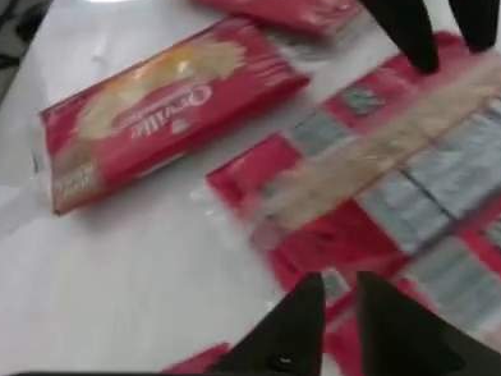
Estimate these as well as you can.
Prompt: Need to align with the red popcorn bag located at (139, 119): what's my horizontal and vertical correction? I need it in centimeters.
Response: Left by 10.2 centimetres and up by 2.5 centimetres.

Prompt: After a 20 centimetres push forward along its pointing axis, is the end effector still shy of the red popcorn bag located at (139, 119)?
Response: No.

